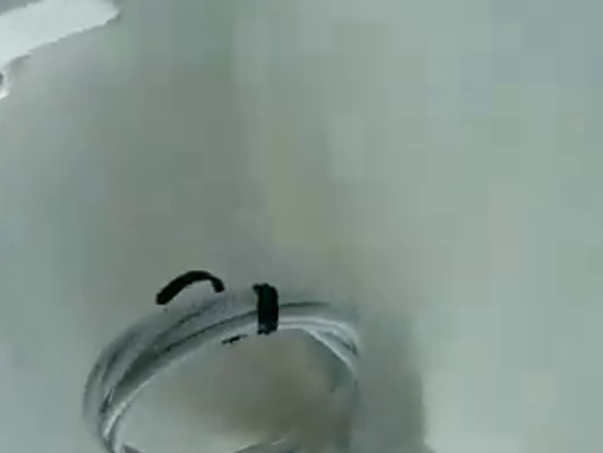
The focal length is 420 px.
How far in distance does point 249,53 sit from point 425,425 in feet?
0.39

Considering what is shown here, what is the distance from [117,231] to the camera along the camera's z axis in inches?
4.12

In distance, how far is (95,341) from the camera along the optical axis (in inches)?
4.32

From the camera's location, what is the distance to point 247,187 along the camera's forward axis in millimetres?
104

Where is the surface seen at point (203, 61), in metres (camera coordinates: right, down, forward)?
(-0.026, -0.041, 0.098)

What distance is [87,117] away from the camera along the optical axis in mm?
99

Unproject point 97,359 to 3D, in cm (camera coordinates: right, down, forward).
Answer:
(-6.2, 3.6, 11.1)

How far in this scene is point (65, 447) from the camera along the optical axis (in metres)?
0.12

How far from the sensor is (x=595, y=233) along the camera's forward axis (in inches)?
4.21

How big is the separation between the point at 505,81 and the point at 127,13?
101 millimetres

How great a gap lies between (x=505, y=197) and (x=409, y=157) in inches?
1.16

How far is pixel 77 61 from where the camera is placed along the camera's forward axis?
9.6 cm

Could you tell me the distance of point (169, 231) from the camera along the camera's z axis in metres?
0.10

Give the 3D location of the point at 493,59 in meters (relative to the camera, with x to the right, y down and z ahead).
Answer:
(0.048, -0.047, 0.098)

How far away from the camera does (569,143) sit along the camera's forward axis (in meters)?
0.10

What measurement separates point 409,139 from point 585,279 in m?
0.07

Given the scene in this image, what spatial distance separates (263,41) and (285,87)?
13mm

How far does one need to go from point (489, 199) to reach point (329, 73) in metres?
0.05
